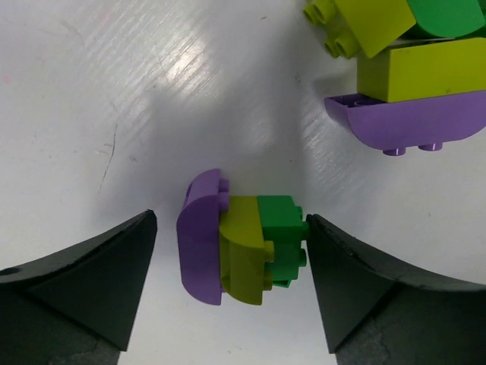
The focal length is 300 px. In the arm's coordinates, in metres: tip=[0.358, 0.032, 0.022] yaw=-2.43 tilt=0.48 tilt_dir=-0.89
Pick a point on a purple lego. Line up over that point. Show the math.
Purple lego: pixel (206, 195)
Spot straight below the gripper: (230, 219)
Error right in the picture: about -0.009 m
Error up in the picture: about 0.020 m
Picture right, in the arm's axes = (cos(yaw), sin(yaw)) = (cos(-2.43), sin(-2.43)) = (-0.757, -0.653)
Picture up, in the arm's axes = (-sin(yaw), cos(yaw)) = (0.653, -0.757)
Move = error right * picture right + error up * picture up = -0.009 * (-0.757, -0.653) + 0.020 * (0.653, -0.757) = (0.020, -0.009) m
Target = tip + move = (0.358, 0.032) + (0.020, -0.009) = (0.378, 0.023) m
Distance to move = sqrt(0.020^2 + (-0.009)^2) = 0.022 m
Already lined up (within 0.02 m)? 0.022 >= 0.02, so no
